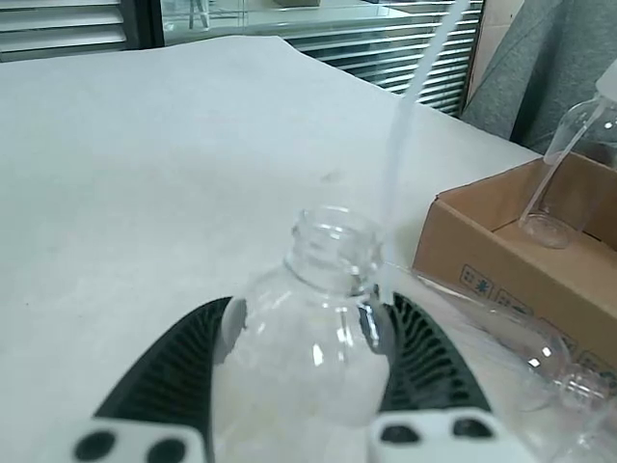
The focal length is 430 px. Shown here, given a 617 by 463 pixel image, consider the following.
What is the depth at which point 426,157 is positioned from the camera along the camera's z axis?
1.450 ft

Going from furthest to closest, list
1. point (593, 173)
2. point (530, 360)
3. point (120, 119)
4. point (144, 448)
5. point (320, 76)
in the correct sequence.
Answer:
1. point (320, 76)
2. point (120, 119)
3. point (593, 173)
4. point (530, 360)
5. point (144, 448)

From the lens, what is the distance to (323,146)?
0.440 meters

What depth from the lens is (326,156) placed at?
1.390 ft

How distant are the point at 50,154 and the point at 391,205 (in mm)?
291

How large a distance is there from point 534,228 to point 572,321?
15.6 centimetres

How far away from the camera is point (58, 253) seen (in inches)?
10.83

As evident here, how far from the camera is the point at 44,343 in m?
0.220

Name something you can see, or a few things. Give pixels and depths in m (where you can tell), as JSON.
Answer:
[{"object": "thin tube", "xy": [404, 145], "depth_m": 0.460}, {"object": "open bottle", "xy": [319, 367]}]

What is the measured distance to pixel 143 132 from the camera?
420 mm

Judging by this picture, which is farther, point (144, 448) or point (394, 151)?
point (394, 151)

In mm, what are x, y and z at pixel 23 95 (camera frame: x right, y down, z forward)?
(-306, -142, 454)

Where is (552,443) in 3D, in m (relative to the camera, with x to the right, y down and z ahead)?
(0.106, 0.095, 0.195)

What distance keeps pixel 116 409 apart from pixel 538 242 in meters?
0.345

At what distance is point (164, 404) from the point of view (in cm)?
8.5

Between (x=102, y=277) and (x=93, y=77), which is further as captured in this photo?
(x=93, y=77)

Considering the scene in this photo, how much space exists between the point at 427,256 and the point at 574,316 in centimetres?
8.9

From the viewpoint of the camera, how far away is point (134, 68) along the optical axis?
0.554 m
